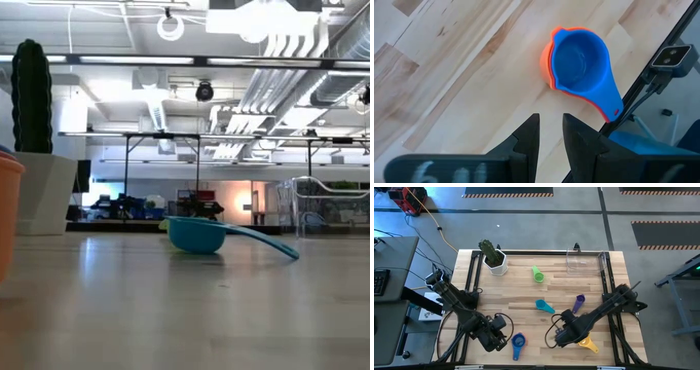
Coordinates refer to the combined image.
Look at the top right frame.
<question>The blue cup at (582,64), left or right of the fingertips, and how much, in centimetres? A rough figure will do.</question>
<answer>Roughly 5 centimetres to the right.</answer>
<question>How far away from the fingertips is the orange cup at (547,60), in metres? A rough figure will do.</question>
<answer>0.10 metres away.</answer>
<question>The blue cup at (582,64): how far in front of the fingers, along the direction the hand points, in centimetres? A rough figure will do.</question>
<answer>Close to 15 centimetres.</answer>
